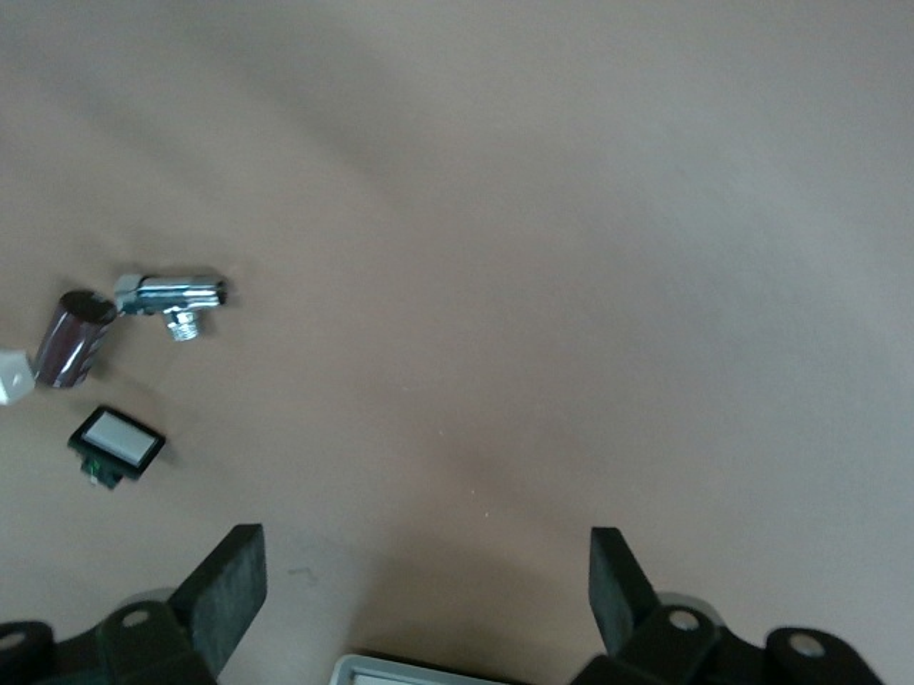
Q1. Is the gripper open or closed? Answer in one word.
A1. Open

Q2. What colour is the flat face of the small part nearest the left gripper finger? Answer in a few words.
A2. White or pale grey

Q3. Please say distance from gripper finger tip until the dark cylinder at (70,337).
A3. Estimated at 282 mm.

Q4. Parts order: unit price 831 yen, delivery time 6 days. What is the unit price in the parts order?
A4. The unit price is 831 yen.

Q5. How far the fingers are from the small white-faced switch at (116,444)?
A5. Something like 302 mm.

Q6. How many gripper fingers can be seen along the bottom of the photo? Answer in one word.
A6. Two

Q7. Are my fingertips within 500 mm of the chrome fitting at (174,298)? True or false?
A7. True.

